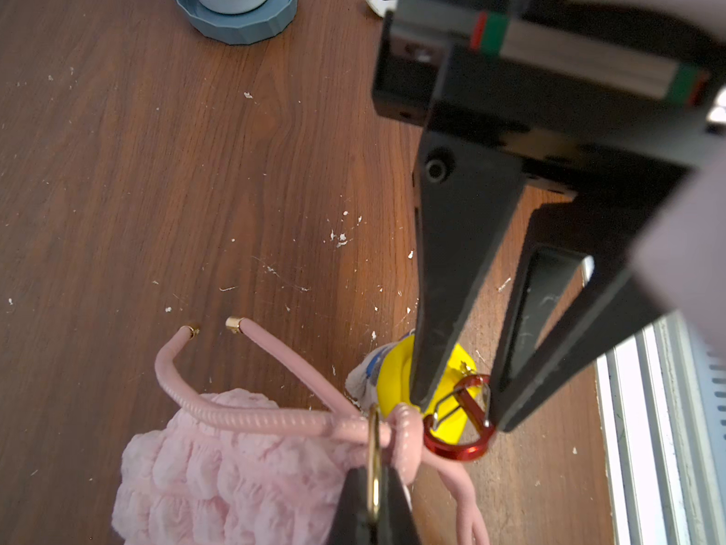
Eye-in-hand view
From the camera's viewpoint, the closer of the spot at pixel (305, 174) and the spot at pixel (419, 342) is the spot at pixel (419, 342).
From the camera's viewpoint, the closer of the spot at pixel (448, 505) and the spot at pixel (469, 407) is the spot at pixel (469, 407).
From the camera's viewpoint, the closer of the spot at pixel (537, 461) and the spot at pixel (341, 500) is the spot at pixel (341, 500).
The z-distance from the camera to the spot at pixel (507, 452) is 233 mm.
